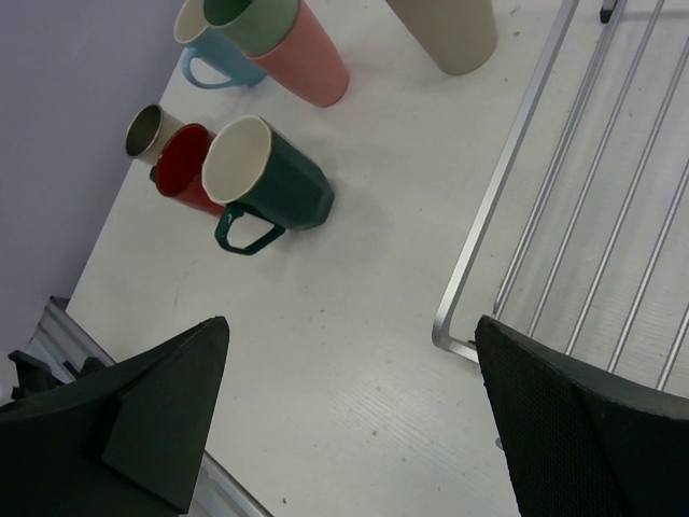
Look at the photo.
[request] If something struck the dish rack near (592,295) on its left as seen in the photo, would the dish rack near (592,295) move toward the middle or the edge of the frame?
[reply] The edge.
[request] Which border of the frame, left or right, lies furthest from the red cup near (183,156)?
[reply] Right.
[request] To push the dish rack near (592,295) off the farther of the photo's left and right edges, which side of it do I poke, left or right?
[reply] Right.
